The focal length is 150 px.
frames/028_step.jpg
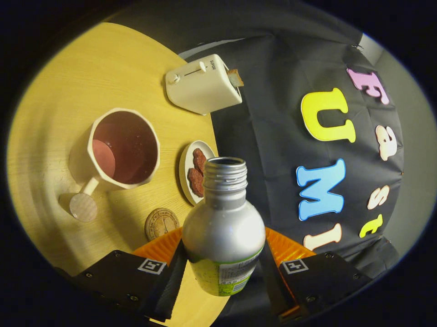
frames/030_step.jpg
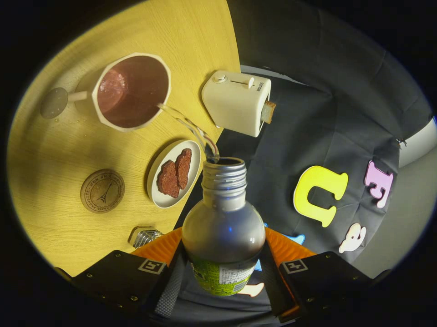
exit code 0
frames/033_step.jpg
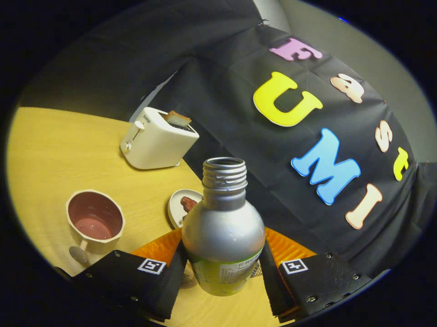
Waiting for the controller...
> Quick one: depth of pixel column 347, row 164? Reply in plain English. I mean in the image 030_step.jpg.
I'd say 23.3 in.
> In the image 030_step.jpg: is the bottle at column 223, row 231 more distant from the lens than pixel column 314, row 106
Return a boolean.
False
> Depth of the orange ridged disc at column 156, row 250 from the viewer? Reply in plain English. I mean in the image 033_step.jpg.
Depth: 3.4 in.
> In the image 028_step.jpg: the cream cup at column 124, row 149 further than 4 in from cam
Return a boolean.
True
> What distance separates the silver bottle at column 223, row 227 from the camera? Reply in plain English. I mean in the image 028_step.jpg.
3.4 in, roughly.
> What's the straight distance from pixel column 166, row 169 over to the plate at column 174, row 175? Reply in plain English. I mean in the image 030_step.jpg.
It's about 2.1 in.
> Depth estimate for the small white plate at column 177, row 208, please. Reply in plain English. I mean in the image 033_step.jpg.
Around 15.0 in.
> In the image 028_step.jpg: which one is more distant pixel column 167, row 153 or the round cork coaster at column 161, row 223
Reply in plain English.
It's pixel column 167, row 153.
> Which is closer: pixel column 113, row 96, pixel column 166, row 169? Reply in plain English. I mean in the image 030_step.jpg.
Pixel column 113, row 96 is closer.
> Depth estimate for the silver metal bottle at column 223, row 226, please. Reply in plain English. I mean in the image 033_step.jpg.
The silver metal bottle at column 223, row 226 sits about 3.4 in away.
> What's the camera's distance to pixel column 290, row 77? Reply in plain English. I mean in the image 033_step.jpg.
Somewhere near 23.8 in.
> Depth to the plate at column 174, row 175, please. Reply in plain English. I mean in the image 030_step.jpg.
Maybe 16.0 in.
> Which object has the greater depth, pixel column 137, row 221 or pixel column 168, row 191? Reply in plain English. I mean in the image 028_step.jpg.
pixel column 168, row 191
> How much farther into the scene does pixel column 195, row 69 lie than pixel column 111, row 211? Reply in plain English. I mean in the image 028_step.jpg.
Just about 5.7 in.
